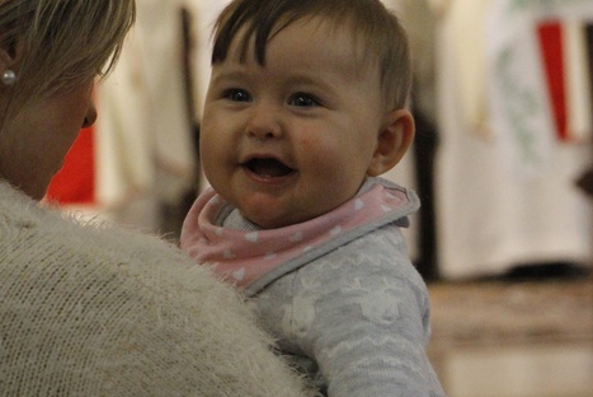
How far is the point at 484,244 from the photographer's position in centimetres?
1075

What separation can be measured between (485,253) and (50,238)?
8.97m

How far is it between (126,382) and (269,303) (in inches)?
16.9

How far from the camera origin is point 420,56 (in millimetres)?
10893

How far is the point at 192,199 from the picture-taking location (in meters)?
11.4

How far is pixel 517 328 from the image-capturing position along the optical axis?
8.71 m

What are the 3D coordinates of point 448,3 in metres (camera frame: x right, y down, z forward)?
(0.68, -0.87, 10.45)

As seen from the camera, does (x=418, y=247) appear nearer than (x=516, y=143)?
No

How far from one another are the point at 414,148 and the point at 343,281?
9.02 m

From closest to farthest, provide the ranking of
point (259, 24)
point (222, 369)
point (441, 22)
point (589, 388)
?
1. point (222, 369)
2. point (259, 24)
3. point (589, 388)
4. point (441, 22)

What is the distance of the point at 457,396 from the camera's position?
21.9 ft

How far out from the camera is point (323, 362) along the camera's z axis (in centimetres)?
204

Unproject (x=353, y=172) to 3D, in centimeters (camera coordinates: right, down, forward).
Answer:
(6, -3, 231)

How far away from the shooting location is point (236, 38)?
7.61 ft

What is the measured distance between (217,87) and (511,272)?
872 centimetres

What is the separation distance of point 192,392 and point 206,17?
8672 mm

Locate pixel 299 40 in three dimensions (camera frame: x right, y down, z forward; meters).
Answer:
(0.00, -0.15, 2.27)

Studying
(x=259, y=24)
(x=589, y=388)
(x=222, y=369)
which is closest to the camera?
(x=222, y=369)

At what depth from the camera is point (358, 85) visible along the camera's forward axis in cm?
233

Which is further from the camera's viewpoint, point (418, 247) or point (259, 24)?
point (418, 247)

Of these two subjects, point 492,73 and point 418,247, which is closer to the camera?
point 492,73

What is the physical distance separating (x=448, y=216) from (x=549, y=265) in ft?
1.91

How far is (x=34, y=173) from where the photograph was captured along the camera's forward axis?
211 cm
